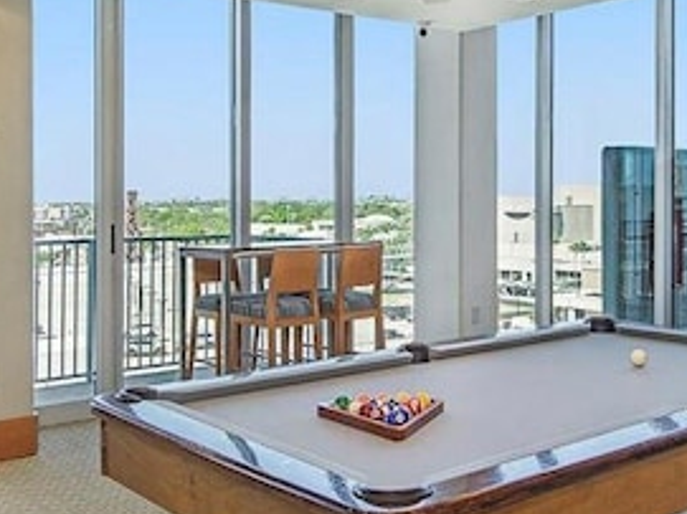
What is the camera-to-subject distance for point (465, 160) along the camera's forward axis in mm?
7083

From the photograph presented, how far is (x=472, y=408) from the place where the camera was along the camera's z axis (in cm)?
266

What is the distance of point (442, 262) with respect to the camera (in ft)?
23.6

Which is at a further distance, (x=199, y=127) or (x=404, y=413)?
(x=199, y=127)

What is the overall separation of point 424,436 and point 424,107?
508 cm

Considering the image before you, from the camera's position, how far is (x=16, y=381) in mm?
5107

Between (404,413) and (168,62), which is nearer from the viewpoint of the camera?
(404,413)

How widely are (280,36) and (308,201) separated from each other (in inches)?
44.3

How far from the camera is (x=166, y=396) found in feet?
9.02

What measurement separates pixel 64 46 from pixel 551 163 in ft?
10.8

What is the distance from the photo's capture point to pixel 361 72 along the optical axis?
23.0ft

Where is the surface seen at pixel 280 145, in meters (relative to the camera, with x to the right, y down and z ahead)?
(-0.41, -0.75, 6.68)

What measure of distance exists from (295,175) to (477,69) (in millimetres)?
1591

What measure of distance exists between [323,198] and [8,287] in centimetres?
243

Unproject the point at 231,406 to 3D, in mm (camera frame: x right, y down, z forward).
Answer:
(-300, 413, 2750)

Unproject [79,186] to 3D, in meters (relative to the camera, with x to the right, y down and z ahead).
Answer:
(-1.52, -0.42, 5.96)

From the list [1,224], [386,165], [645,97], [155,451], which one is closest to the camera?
[155,451]

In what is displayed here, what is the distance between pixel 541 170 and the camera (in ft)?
22.8

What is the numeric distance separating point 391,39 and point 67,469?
12.7 feet

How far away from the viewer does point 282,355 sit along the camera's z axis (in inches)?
240

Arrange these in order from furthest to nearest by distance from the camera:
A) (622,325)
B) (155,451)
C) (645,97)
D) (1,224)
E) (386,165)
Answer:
(386,165) → (645,97) → (1,224) → (622,325) → (155,451)

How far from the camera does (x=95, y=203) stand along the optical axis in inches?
236

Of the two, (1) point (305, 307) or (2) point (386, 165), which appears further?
(2) point (386, 165)
